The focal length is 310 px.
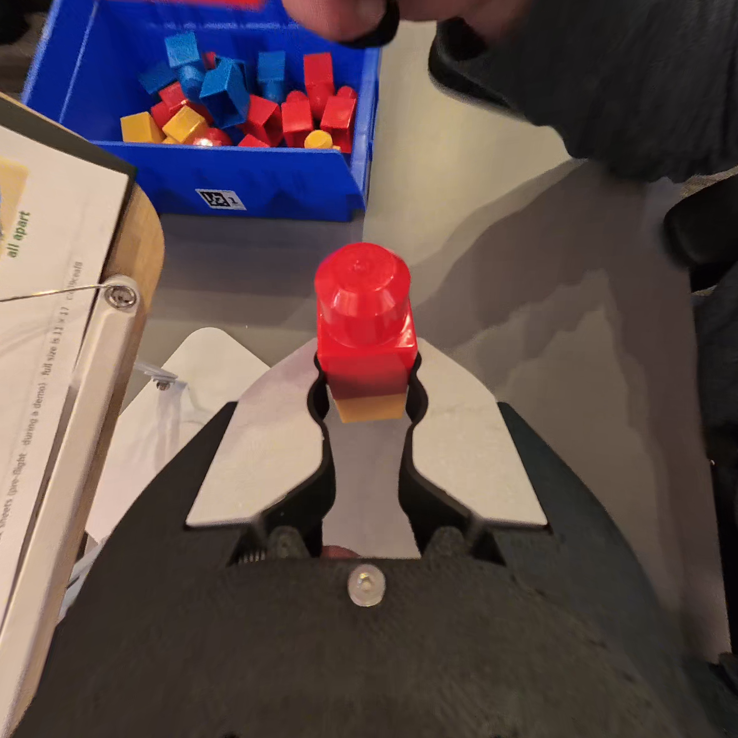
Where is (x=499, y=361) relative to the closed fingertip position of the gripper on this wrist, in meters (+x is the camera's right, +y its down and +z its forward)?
(0.128, 0.003, 0.163)

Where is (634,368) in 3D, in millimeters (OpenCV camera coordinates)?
(254, -1, 297)

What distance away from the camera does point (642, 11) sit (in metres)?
0.19

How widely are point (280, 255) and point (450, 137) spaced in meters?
0.24

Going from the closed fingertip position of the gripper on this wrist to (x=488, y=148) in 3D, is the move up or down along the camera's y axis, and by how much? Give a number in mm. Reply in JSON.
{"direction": "up", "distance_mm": 236}

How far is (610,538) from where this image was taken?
0.06 m

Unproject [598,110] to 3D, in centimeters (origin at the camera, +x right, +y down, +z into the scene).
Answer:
(17.4, -19.7, 23.5)

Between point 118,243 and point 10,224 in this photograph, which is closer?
point 10,224

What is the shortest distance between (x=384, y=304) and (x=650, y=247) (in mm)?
381

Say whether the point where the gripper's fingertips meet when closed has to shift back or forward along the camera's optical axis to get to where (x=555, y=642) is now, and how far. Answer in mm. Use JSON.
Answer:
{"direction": "back", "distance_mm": 100}

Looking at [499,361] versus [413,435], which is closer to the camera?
[413,435]

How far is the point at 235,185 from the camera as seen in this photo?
0.954ft

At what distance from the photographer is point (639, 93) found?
0.751 feet

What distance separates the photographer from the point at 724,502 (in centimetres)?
28.0

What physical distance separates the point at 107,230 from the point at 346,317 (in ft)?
0.47

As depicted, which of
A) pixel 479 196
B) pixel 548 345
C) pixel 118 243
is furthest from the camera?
pixel 479 196

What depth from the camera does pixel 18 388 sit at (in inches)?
5.06

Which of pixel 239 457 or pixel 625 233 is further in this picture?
pixel 625 233

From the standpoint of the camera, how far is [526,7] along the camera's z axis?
16.4cm

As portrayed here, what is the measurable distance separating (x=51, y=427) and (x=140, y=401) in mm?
205

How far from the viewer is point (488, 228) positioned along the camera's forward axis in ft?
1.08

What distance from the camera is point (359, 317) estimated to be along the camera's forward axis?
3.38 inches

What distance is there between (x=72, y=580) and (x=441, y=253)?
0.39 m

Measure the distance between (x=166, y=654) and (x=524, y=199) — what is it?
415 mm

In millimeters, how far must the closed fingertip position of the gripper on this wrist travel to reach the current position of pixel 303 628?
110

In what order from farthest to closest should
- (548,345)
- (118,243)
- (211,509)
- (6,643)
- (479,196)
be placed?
1. (479,196)
2. (548,345)
3. (118,243)
4. (6,643)
5. (211,509)

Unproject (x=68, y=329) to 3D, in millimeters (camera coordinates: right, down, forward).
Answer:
(-133, -18, 137)
